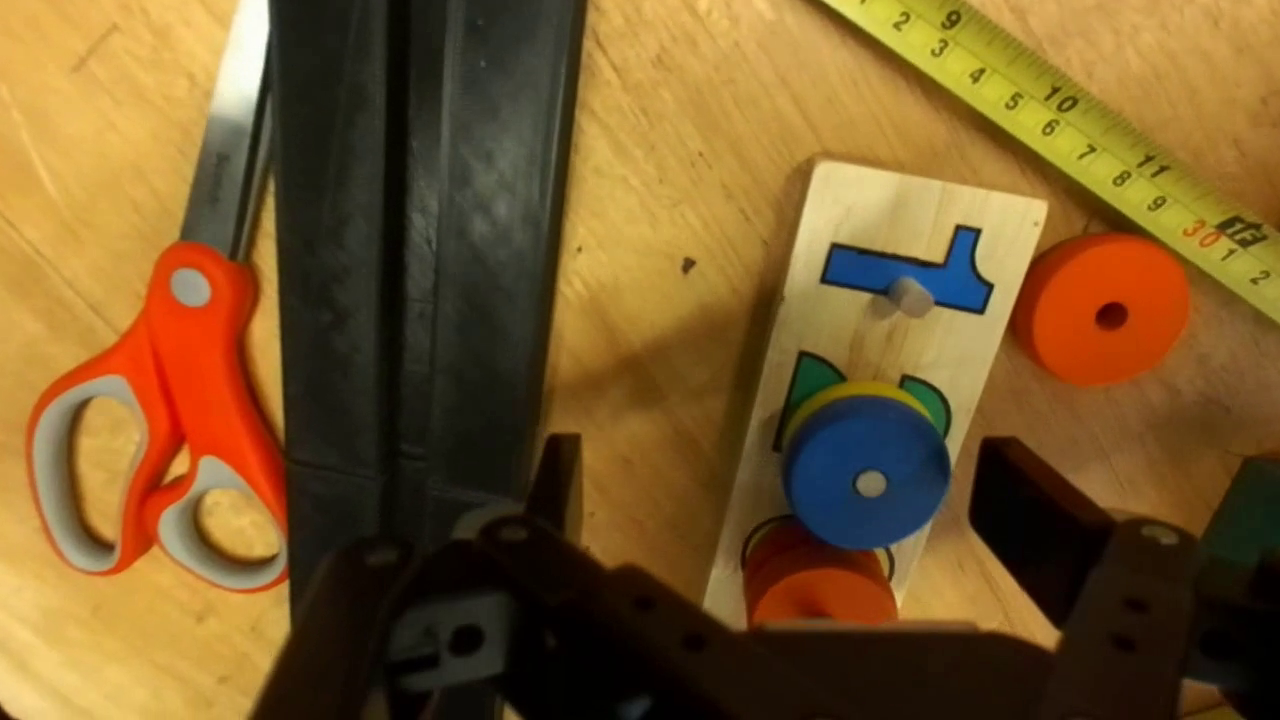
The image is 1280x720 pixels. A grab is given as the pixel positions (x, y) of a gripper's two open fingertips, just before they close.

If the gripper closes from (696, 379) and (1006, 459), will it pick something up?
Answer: Yes

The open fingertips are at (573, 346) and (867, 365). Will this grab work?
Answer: No

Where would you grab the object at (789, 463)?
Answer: [[707, 390], [1001, 446]]

